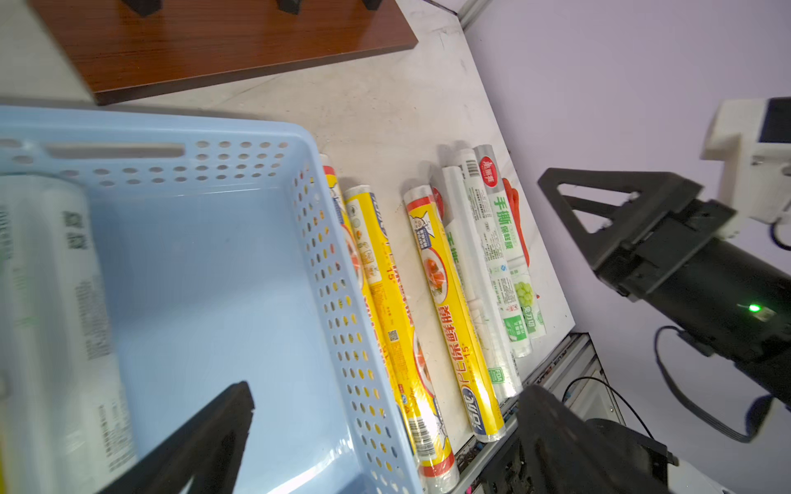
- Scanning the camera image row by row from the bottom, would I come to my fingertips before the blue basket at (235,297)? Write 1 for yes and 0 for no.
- 1
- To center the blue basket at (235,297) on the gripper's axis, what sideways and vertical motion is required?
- left: 139 millimeters, down: 65 millimeters
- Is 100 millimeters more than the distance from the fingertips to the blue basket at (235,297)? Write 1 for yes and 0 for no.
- 0
